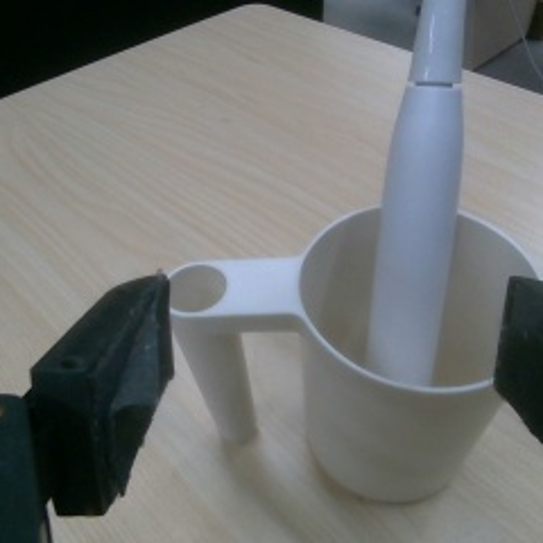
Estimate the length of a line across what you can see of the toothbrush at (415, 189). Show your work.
True span ~ 2.2 cm
Edges: (385, 186), (457, 194)
Apparent span = sqrt((457 - 385)**2 + (194 - 186)**2) = 72 px
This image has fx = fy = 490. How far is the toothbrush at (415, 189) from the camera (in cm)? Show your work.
Depth = focal length * true span / apparent span = 490 * 2.2 / 72 = 15.0 cm
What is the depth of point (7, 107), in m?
0.434
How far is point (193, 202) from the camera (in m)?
0.335
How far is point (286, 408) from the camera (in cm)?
23.0
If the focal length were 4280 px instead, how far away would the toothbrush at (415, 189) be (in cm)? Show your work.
Depth = focal length * true span / apparent span = 4280 * 2.2 / 72 = 130.8 cm
